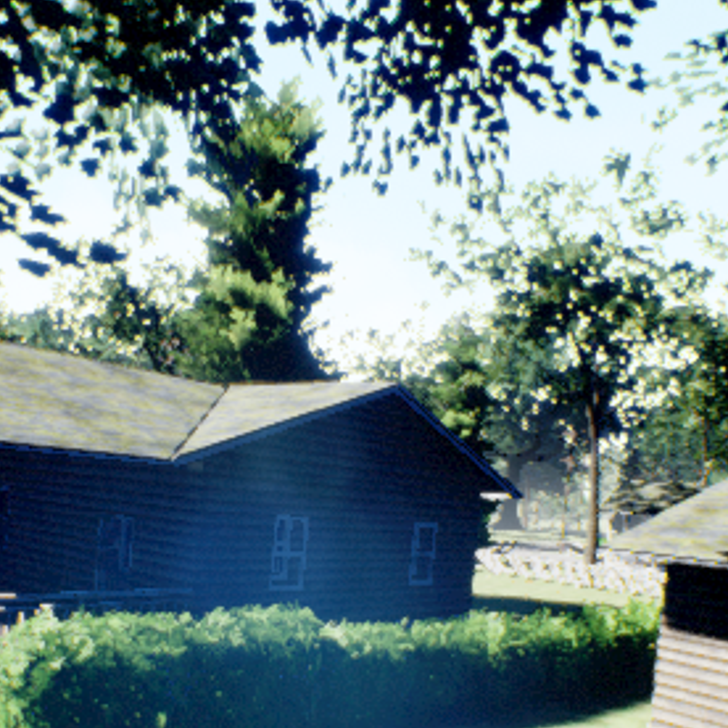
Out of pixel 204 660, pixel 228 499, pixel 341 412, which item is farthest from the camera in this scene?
pixel 341 412

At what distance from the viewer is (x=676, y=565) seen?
53.8 ft

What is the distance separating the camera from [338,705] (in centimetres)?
1311

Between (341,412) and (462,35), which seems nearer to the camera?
(462,35)

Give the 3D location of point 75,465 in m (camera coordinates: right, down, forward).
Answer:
(-6.53, 2.34, 18.33)

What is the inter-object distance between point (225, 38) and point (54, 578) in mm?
12779

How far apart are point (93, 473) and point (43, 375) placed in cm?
259

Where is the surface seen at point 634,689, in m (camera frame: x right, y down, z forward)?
(6.55, 8.04, 20.29)

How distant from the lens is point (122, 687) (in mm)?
10290

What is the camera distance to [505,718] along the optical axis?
16091mm

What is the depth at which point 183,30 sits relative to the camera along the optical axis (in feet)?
34.6

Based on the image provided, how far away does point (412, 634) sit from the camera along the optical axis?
15.0 metres

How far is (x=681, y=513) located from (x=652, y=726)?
14.0 ft

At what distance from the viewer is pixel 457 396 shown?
199 feet

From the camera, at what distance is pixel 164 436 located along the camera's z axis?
15565 mm

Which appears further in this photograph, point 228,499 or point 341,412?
point 341,412

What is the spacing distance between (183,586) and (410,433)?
754 cm

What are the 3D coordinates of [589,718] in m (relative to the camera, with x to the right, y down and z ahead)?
(4.59, 7.33, 16.85)

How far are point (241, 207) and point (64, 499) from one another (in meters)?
19.9

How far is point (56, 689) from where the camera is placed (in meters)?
9.63

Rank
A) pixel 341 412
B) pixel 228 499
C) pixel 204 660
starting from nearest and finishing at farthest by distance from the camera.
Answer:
pixel 204 660, pixel 228 499, pixel 341 412

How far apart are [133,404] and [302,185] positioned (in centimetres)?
2144
